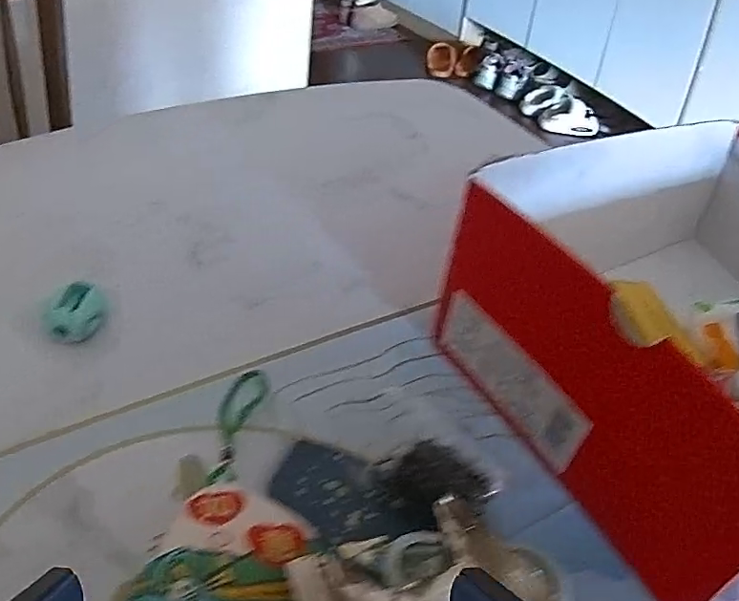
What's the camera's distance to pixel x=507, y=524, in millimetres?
318 millimetres
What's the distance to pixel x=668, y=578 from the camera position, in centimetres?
28.6 centimetres
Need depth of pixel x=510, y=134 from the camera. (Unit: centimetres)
61.7 centimetres
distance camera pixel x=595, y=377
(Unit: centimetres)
30.2 centimetres
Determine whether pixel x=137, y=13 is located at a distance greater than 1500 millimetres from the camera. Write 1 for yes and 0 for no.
0
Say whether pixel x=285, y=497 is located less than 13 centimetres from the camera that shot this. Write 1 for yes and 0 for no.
0
